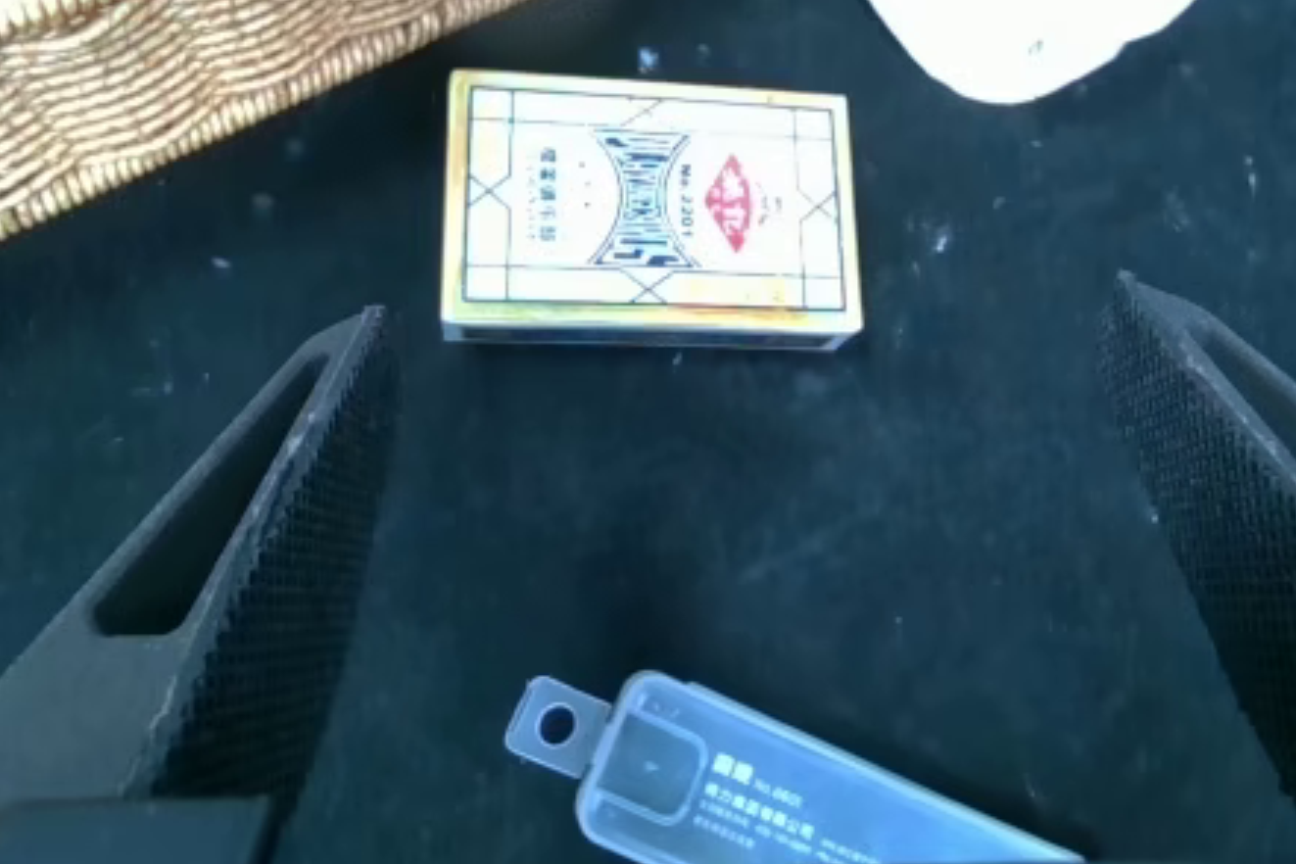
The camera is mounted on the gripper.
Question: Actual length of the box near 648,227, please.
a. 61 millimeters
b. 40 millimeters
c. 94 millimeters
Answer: c. 94 millimeters

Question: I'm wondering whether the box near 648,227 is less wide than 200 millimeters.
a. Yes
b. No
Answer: a. Yes

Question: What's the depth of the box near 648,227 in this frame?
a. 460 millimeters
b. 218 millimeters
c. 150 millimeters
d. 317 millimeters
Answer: b. 218 millimeters

